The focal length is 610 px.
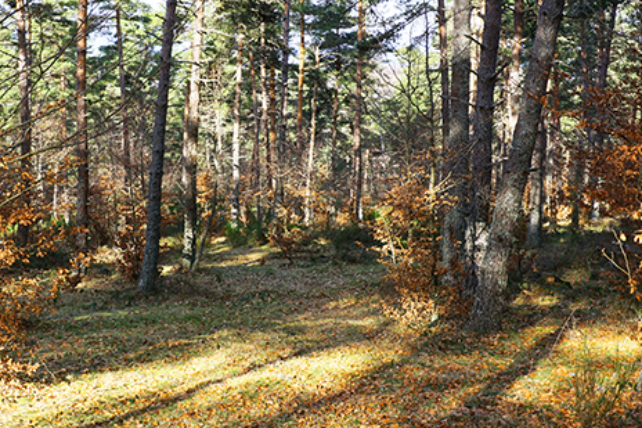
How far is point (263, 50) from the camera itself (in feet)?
76.2

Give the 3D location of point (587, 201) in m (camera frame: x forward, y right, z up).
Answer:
(10.08, 4.10, 0.25)

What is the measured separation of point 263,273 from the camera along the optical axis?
59.3 ft

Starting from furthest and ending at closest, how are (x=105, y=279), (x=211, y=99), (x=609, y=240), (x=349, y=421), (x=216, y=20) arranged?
(x=211, y=99) → (x=216, y=20) → (x=609, y=240) → (x=105, y=279) → (x=349, y=421)

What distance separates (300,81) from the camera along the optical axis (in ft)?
89.8

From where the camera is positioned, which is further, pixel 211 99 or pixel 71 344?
pixel 211 99

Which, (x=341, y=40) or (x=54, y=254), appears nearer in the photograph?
(x=54, y=254)

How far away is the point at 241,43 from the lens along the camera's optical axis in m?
23.9

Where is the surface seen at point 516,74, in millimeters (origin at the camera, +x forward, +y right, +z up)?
(18181, 5585, 4146)

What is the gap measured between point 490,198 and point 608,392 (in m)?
7.47

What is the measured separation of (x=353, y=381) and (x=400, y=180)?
638 centimetres

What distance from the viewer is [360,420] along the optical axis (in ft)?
24.1

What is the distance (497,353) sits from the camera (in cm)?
960

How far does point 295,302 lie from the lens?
14.4 meters

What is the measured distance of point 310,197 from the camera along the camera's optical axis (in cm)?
2788

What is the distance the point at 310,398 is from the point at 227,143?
135 ft

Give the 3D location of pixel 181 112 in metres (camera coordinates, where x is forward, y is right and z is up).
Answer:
(43.84, -10.40, 7.53)

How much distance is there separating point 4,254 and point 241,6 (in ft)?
35.4

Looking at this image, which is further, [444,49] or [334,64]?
[444,49]

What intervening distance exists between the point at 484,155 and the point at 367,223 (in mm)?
13103

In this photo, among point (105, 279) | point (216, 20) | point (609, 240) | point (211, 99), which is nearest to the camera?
point (105, 279)

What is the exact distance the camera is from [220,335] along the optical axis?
11294 millimetres

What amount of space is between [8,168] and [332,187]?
31.5 m
